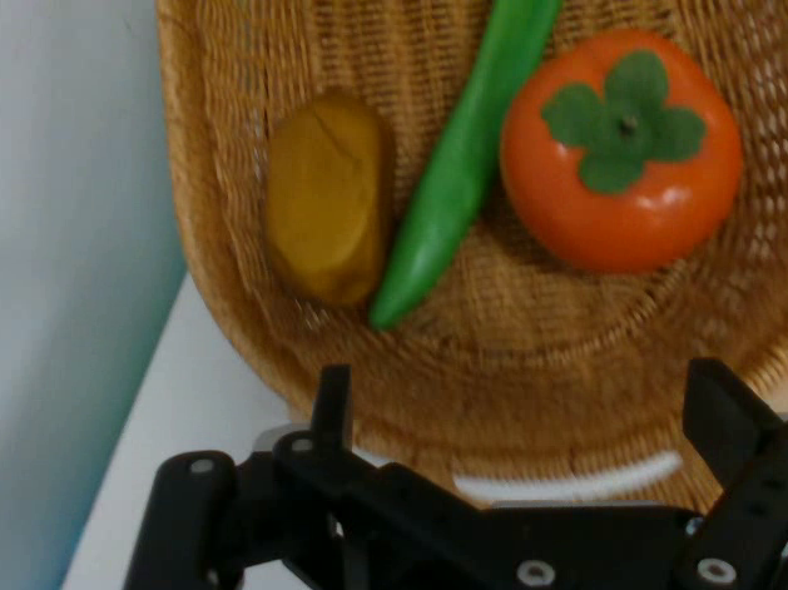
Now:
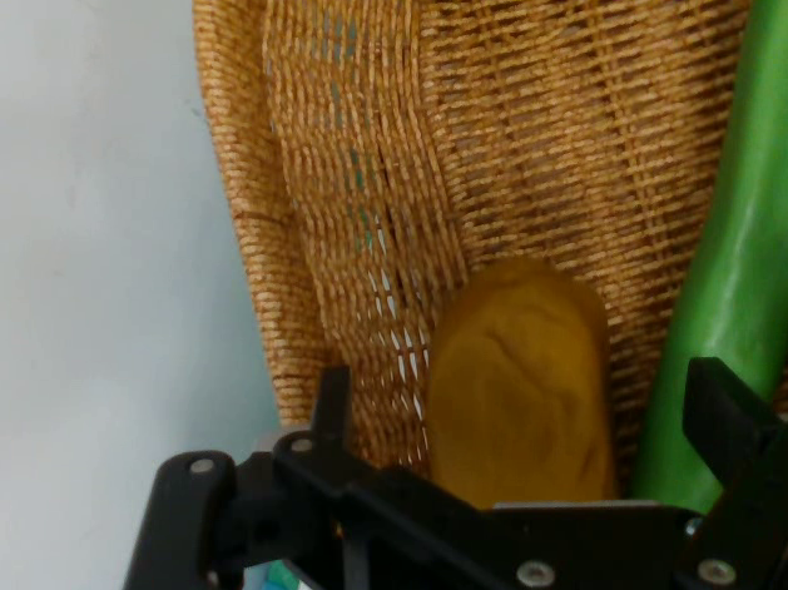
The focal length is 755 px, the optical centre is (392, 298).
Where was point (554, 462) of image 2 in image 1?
[335, 199]
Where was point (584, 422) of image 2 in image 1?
[358, 179]
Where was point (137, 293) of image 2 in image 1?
[50, 145]
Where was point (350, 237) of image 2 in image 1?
[233, 74]
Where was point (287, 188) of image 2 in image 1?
[196, 22]
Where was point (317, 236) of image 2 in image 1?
[211, 60]
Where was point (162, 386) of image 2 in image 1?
[53, 230]
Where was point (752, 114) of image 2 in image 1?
[491, 32]
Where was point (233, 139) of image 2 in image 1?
out of view
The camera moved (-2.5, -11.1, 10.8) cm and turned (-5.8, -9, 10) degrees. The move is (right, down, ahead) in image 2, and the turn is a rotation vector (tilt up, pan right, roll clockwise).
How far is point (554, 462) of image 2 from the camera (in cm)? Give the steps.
Match in image 1: (335, 199)
Lens distortion: small
With the camera's turn undone = (335, 199) rotated by (5.8, 9, -10) degrees = (430, 122)
Shift in y = 122 - 462 = -340 px
Pixels from centre = 122 - 298 = -176 px
Depth = (focal length * move down - pixels from centre * move ahead) / shift = (755 * (-11.1) - (-176) * 10.8) / (-340) = (-8380.5 - (-1900.8)) / (-340) = -6479.7 / (-340) = 19.1 cm
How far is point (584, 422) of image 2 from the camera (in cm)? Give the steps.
Match in image 1: (358, 179)
Lens distortion: small
With the camera's turn undone = (358, 179) rotated by (5.8, 9, -10) degrees = (449, 96)
Shift in y = 96 - 422 = -326 px
Pixels from centre = 96 - 298 = -202 px
Depth = (focal length * move down - pixels from centre * move ahead) / shift = (755 * (-11.1) - (-202) * 10.8) / (-326) = (-8380.5 - (-2181.6)) / (-326) = -6198.9 / (-326) = 19.0 cm
